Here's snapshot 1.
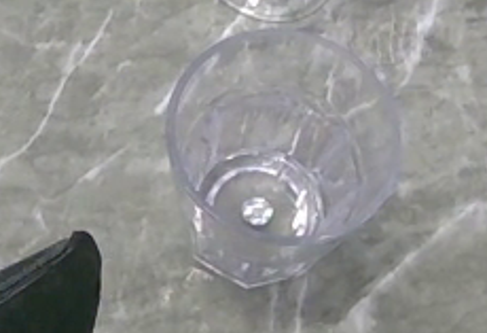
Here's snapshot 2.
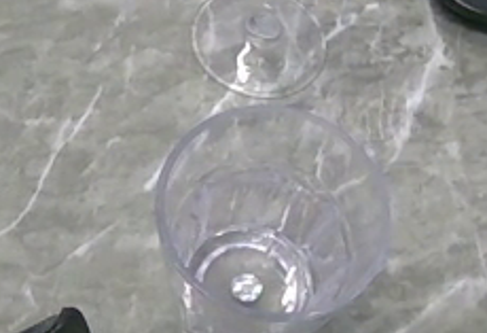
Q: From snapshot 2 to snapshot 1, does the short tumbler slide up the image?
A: yes
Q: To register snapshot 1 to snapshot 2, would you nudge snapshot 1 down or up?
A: down
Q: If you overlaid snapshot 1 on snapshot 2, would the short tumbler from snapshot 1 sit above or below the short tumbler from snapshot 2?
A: above
